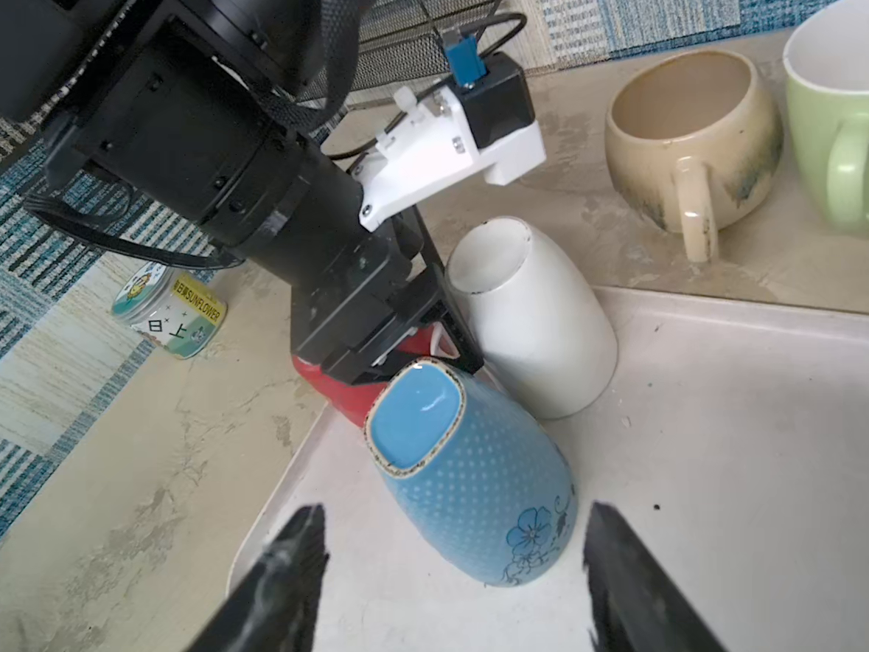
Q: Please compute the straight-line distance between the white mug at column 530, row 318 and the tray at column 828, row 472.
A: 14.9 centimeters
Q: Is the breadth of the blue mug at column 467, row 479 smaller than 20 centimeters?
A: Yes
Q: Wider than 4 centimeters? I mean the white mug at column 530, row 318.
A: Yes
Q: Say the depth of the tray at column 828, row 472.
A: 22.5 centimeters
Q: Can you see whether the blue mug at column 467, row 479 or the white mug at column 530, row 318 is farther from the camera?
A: The white mug
